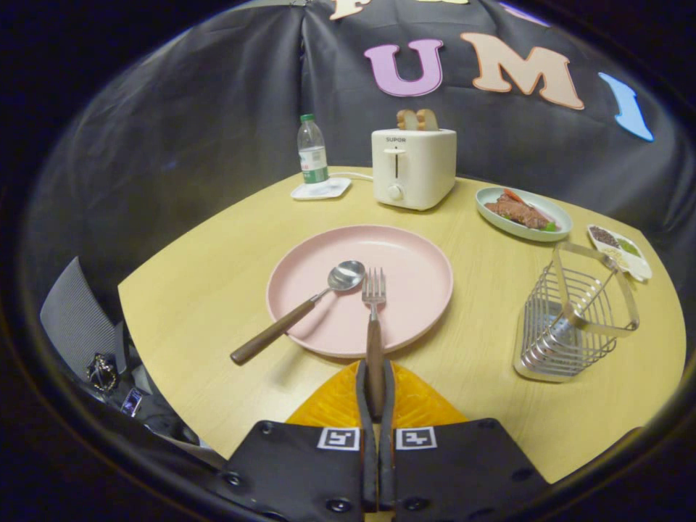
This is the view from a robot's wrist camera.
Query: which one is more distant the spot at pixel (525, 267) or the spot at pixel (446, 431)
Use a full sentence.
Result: For the spot at pixel (525, 267) versus the spot at pixel (446, 431), the deeper object is the spot at pixel (525, 267).
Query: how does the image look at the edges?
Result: The corners are black and the view is curved, like a fisheye lens.
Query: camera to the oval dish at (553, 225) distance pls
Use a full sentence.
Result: The camera sees the oval dish at (553, 225) at a depth of 286 mm.
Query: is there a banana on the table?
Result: No, there's no banana on the table.
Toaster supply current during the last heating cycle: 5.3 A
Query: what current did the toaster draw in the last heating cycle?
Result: It drew 5.3 A.
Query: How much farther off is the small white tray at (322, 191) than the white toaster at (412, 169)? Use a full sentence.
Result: From the camera, the small white tray at (322, 191) is more distant than the white toaster at (412, 169) by 179 mm.
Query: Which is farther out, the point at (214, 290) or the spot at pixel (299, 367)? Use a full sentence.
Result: Between the point at (214, 290) and the spot at pixel (299, 367), the one lying at greater depth is the point at (214, 290).
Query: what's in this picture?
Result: A gripper holds a fork over a pink plate with a spoon on it, on a light wood table with a toaster, a bottle, a wire basket and dishes of food.
